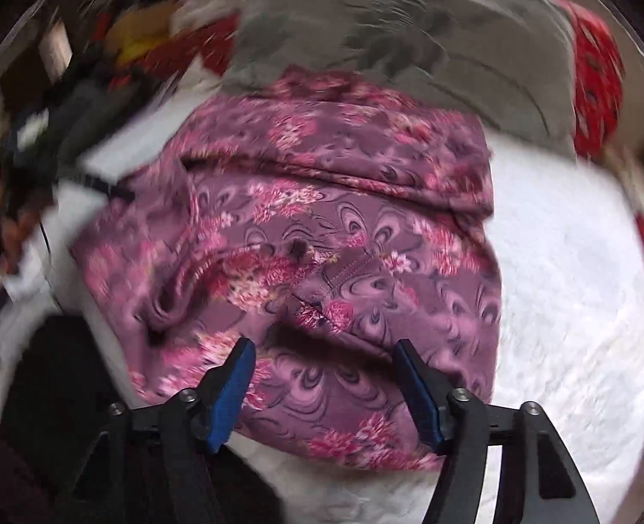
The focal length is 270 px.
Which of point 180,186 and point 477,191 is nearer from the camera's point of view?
point 477,191

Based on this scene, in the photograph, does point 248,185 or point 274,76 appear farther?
point 274,76

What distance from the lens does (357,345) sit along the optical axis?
0.135m

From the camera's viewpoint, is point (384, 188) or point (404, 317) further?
point (384, 188)

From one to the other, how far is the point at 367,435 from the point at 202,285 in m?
0.147

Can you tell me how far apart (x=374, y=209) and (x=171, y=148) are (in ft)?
0.854

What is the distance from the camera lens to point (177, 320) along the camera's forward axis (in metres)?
0.169

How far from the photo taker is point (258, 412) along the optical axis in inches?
5.11

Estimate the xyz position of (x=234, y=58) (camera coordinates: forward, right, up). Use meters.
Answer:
(0.397, -0.174, 0.411)

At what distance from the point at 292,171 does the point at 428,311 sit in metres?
0.165

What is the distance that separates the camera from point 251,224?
20.9 cm

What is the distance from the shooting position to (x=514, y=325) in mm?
144

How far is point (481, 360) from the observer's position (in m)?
0.132

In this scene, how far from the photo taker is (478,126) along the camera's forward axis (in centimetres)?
25.4

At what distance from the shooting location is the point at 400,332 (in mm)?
137

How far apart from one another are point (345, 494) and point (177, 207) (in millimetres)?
274

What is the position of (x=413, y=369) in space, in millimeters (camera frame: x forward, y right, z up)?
(93, 36, -41)

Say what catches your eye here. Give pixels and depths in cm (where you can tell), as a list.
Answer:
- grey cloth (424, 51)
- garment (317, 219): 20.2 cm
